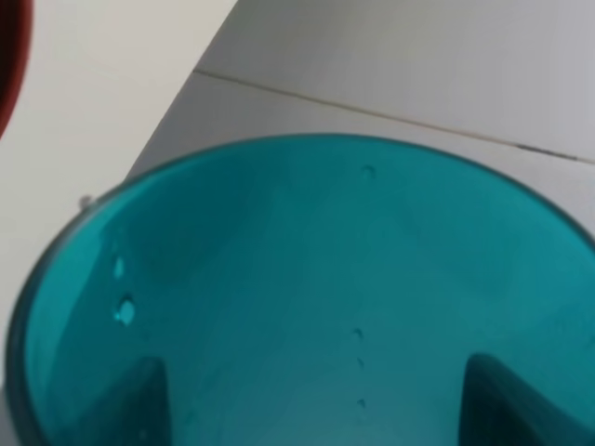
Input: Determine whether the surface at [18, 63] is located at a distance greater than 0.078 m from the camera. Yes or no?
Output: Yes.
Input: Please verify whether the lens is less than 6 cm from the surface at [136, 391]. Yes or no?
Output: No.
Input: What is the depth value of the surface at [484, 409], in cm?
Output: Depth: 10.1 cm.
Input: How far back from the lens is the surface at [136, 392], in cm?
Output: Somewhere near 9.8 cm.
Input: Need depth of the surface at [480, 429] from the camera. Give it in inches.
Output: 4.1 in, roughly.
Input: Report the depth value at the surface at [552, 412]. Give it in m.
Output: About 0.093 m.
